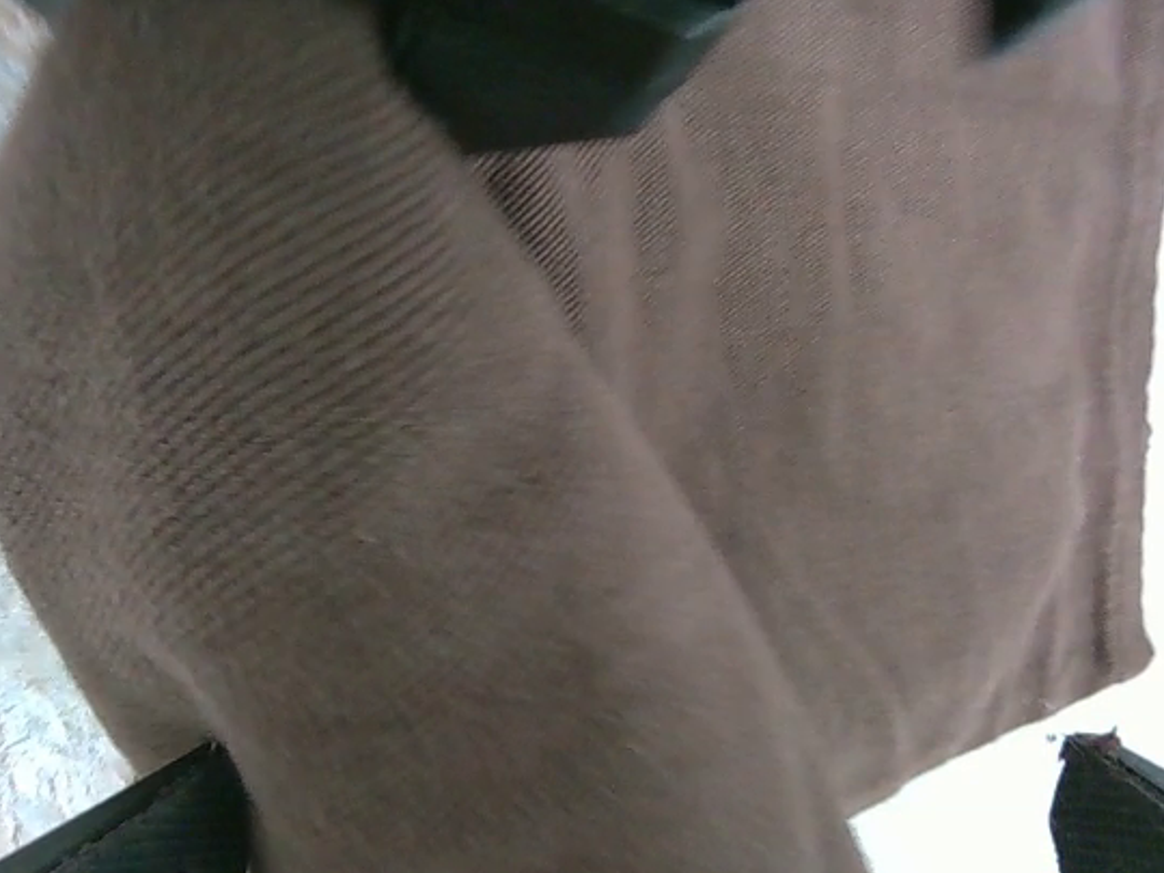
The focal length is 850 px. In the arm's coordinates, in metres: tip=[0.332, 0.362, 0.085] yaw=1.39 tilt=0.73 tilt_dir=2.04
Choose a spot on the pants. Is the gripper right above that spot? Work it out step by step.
Pants: pixel (475, 516)
Spot straight below the gripper: (650, 787)
Offset right in the picture: about -0.024 m
Offset up in the picture: about 0.031 m
Picture right, in the arm's axes = (cos(yaw), sin(yaw)) = (cos(1.39), sin(1.39)) = (0.180, 0.984)
Picture up, in the arm's axes = (-sin(yaw), cos(yaw)) = (-0.984, 0.180)
Move = offset right * picture right + offset up * picture up = -0.024 * (0.180, 0.984) + 0.031 * (-0.984, 0.180) = (-0.035, -0.018) m
Goal = tip + move = (0.332, 0.362) + (-0.035, -0.018) = (0.297, 0.344) m
Length of the move = sqrt((-0.035)^2 + (-0.018)^2) = 0.039 m
Lined up (within 0.02 m)? 0.039 >= 0.02, so no
